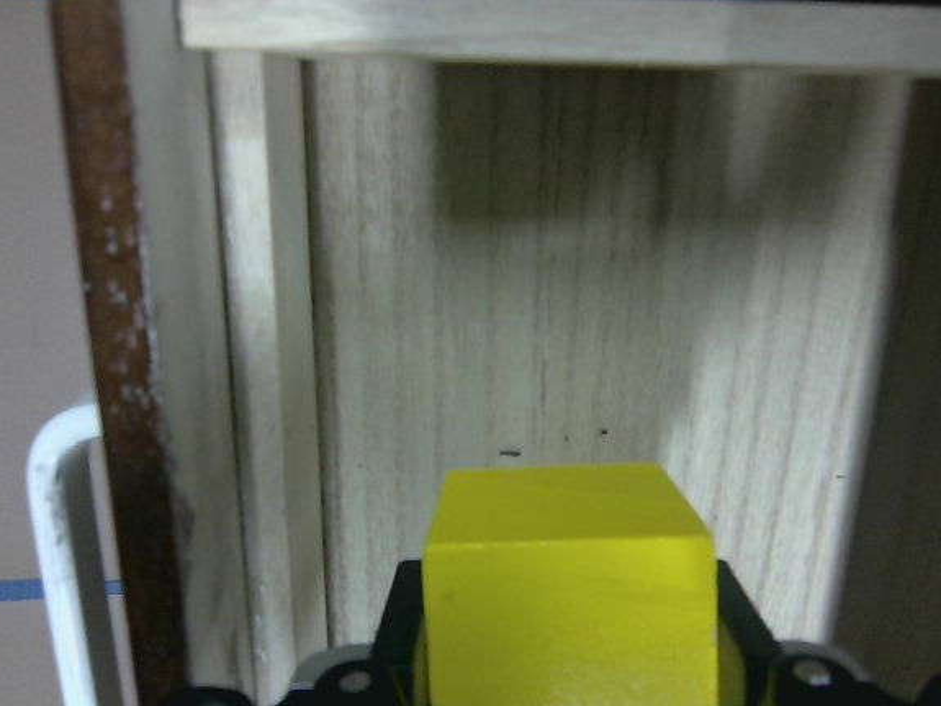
How far laterally do the gripper fingers have to travel to be aligned with the white handle, in m?

left by 0.107

State the distance between the gripper fingertips and the block. (Unit: m)

0.029

Tell me the distance from the viewpoint to the white handle. (Unit: m)

0.157

wrist view, how much up or down to line the jaws with the white handle, in m?

up by 0.011

